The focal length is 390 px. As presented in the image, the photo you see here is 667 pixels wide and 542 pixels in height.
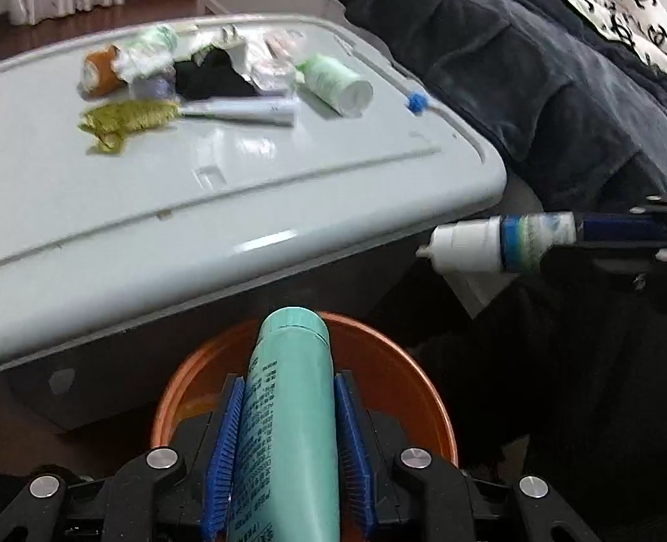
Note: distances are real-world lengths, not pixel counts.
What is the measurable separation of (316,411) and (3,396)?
34.3 centimetres

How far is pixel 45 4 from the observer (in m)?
1.141

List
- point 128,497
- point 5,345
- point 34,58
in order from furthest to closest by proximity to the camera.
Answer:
1. point 34,58
2. point 5,345
3. point 128,497

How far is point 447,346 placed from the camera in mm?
398

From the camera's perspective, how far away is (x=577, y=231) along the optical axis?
0.130 metres

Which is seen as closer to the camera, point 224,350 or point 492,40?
point 224,350

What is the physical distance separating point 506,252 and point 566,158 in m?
0.336

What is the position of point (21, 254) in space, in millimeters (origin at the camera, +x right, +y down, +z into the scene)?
(-208, -14, 204)

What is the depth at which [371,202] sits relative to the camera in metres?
0.312

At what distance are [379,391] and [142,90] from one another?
1.190 ft

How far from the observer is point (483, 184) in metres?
0.374

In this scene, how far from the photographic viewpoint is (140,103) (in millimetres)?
302

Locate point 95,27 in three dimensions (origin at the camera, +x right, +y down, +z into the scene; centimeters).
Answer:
(-97.3, -107.2, 122.1)

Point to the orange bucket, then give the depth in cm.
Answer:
(187,388), 26.9 cm

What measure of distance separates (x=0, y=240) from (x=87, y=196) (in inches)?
2.99

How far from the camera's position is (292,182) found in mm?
306

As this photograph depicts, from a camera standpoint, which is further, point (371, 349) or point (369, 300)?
point (369, 300)

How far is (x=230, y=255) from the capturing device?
9.74 inches
